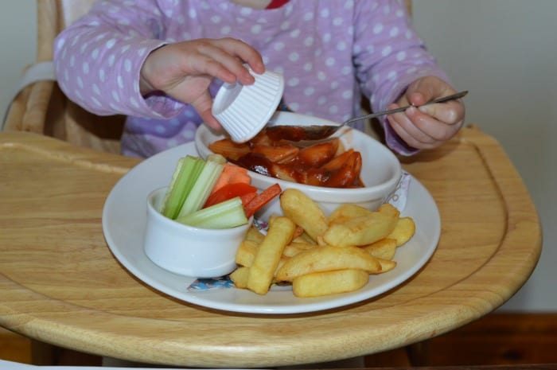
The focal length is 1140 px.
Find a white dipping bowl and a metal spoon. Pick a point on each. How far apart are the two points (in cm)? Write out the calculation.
White dipping bowl: pixel (327, 197), depth ≈ 90.6 cm
Metal spoon: pixel (333, 129), depth ≈ 101.1 cm
Gap in the image plane ≈ 6.0 cm
Depth gap = 101.1 - 90.6 = 10.5 cm
Total distance = √(gap in the image plane² + depth gap²) = √(6.0² + 10.5²) = 12.1 cm
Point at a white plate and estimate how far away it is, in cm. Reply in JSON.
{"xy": [231, 298], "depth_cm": 83.9}
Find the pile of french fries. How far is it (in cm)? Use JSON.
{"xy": [321, 247], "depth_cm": 85.3}
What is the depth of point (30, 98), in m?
1.17
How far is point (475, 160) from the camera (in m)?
1.11
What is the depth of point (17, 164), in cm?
104.5
